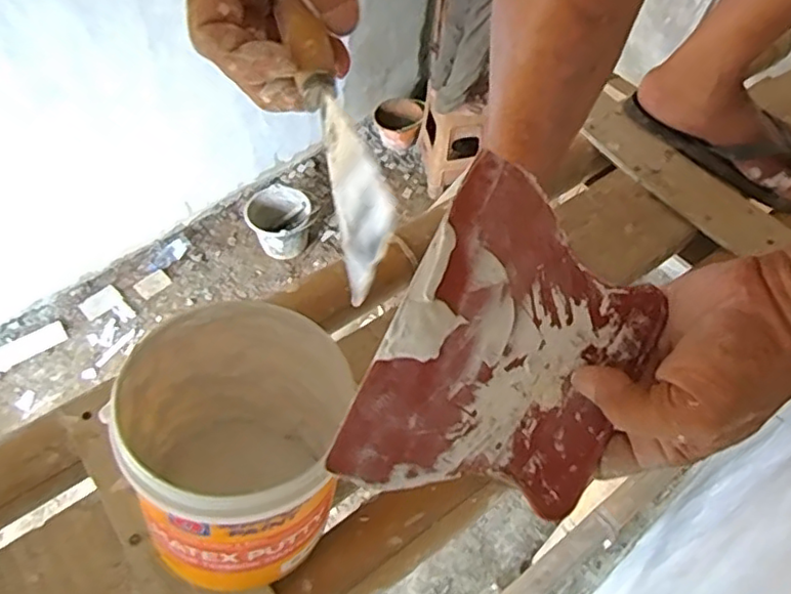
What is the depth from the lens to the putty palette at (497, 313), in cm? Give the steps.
Opposite edges: (519, 167), (361, 483)
Actual size across the line of sight ≈ 17.8 cm
Size in pixels = √((519 - 361)² + (483 - 167)²) = 353 px
Focal length ≈ 630 px
Depth = focal length × actual size / size in pixels = 630 × 17.8 / 353 = 31.8 cm
